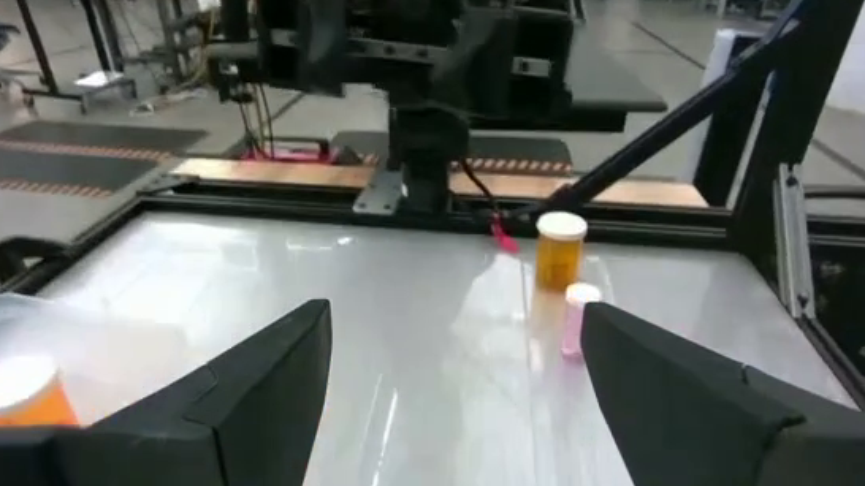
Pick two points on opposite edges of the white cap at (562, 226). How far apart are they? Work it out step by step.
True span ≈ 4.6 cm
Opposite edges: (537, 226), (586, 226)
Span in the image = 586 - 537 = 49 px
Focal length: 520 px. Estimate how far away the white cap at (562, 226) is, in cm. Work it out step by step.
Distance = focal length × true span / span in the image = 520 × 4.6 / 49 = 48.8 cm
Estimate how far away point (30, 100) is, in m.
3.767
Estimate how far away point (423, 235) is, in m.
0.607
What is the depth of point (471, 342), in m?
0.449
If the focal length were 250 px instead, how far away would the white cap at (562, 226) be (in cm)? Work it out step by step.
Distance = focal length × true span / span in the image = 250 × 4.6 / 49 = 23.5 cm
